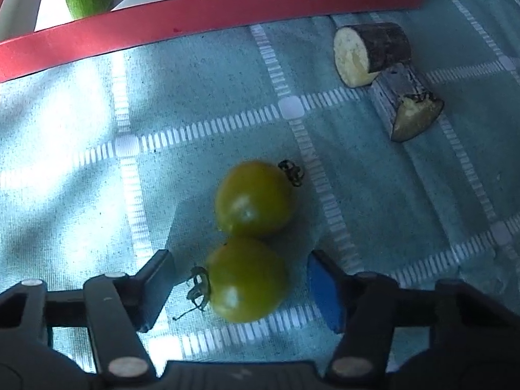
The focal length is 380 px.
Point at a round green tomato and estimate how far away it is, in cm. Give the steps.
Position in the image: (246, 273)
Edge pixels: (209, 282), (287, 274)
Size in the image = √((287 − 209)² + (282 − 274)²) = 78 px
Actual size ≈ 3.0 cm
Depth = focal length × actual size / size in the image = 380 × 3.0 / 78 = 14.6 cm
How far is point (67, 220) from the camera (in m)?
0.177
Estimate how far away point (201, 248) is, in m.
0.171
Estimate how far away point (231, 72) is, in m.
0.218
